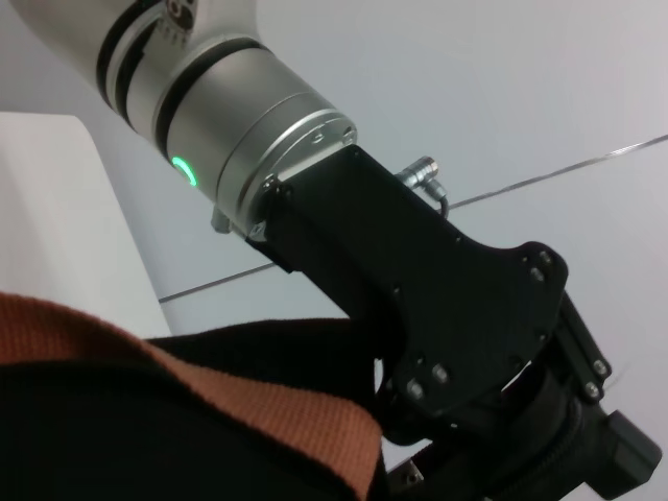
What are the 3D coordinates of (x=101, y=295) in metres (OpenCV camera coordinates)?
(-0.183, 0.033, 0.487)

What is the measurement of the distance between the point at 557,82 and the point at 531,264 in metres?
0.490

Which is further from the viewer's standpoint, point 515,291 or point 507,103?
point 507,103

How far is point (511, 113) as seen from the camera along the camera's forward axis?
630 mm

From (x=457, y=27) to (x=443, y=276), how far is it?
496 millimetres

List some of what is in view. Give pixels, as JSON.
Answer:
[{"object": "orange strap", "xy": [230, 413]}, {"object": "bag", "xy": [125, 459]}]

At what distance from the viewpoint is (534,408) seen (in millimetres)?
179

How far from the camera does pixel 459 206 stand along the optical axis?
0.639m

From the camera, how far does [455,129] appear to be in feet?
2.070

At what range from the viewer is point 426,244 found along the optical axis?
0.193 meters

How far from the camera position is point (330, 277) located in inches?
7.88

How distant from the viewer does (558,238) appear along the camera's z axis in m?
0.644

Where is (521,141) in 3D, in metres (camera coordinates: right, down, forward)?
(0.180, -0.111, 0.633)

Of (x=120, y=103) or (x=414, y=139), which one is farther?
(x=414, y=139)

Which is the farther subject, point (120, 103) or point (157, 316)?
point (157, 316)

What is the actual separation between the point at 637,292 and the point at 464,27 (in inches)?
12.58

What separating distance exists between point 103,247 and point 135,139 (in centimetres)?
14.8

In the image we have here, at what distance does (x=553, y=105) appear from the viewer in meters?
0.629
